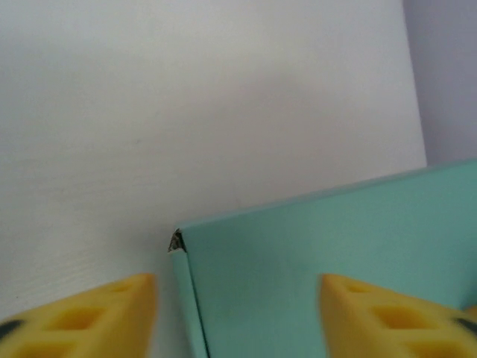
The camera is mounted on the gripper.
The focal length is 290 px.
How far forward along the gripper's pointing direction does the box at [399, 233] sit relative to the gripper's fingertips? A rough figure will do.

4 cm

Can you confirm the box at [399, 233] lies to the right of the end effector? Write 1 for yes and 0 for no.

1

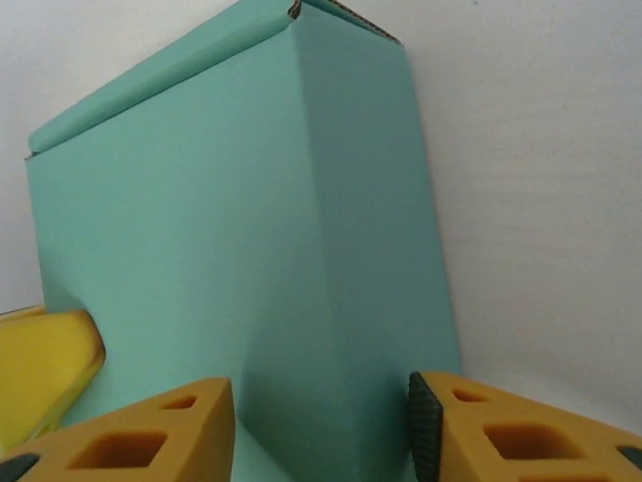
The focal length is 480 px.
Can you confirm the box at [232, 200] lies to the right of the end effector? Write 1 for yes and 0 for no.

0

